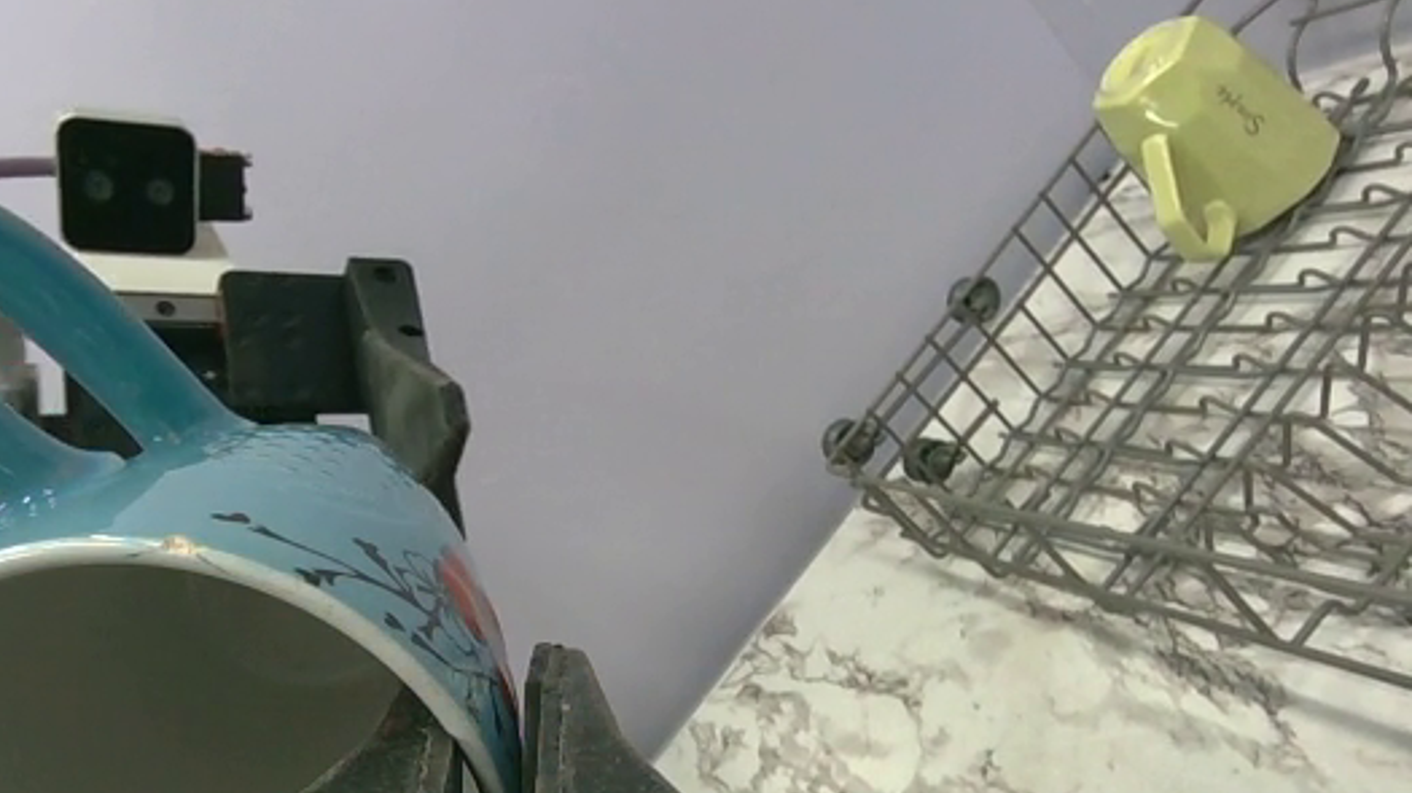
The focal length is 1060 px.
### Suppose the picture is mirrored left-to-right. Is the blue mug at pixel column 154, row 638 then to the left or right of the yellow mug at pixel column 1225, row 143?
right

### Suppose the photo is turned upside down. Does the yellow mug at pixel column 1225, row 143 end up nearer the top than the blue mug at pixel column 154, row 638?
no

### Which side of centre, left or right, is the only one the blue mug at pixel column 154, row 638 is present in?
left

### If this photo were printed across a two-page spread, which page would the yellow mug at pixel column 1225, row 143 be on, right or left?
right

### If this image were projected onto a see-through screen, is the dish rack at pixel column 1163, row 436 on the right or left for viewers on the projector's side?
right

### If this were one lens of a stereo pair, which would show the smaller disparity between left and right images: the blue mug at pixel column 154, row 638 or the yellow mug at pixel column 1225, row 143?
the yellow mug

